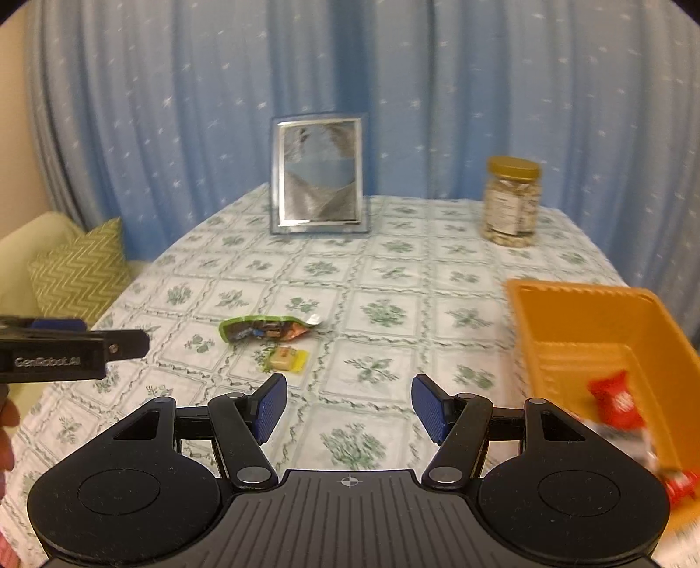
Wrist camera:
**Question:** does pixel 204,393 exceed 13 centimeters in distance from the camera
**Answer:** yes

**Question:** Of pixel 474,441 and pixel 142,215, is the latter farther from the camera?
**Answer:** yes

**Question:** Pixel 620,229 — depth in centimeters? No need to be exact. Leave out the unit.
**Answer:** 68

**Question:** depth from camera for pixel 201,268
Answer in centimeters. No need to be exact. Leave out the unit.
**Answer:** 50

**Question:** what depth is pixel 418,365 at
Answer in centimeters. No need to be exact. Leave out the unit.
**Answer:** 31

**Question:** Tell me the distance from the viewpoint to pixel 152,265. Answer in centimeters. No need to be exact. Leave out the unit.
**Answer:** 53

